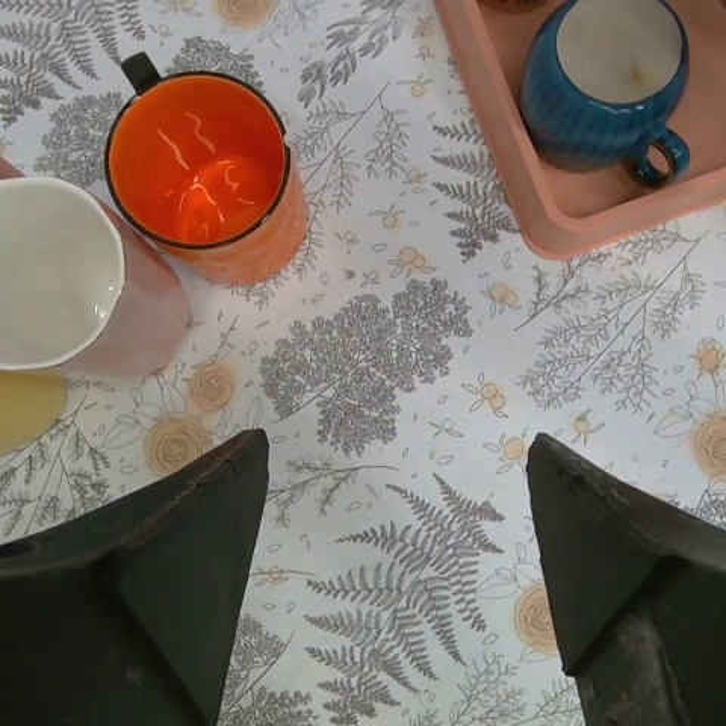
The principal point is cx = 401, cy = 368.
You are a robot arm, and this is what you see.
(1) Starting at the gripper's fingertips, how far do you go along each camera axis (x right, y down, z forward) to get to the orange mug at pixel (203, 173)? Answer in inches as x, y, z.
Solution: (-4.6, -5.3, 7.9)
